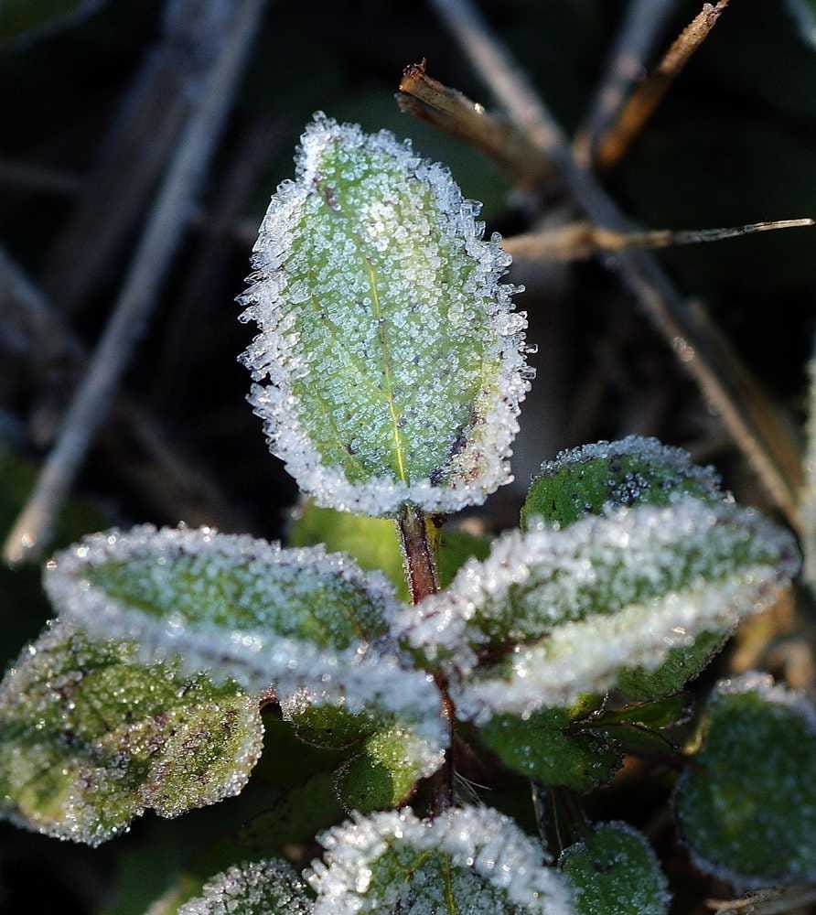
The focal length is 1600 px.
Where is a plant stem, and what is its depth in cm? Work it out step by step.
Location: (419, 589)
Edges: (413, 507), (446, 809)
Span in pixels = √((446 - 413)² + (809 - 507)²) = 304 px
Physical span ≈ 1.3 cm
Depth = focal length × physical span / span in pixels = 1600 × 1.3 / 304 = 6.8 cm
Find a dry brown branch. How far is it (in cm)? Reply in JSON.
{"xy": [473, 124], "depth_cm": 8.9}
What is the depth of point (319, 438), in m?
0.065
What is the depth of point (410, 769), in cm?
6.4
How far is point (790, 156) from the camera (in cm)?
10.1
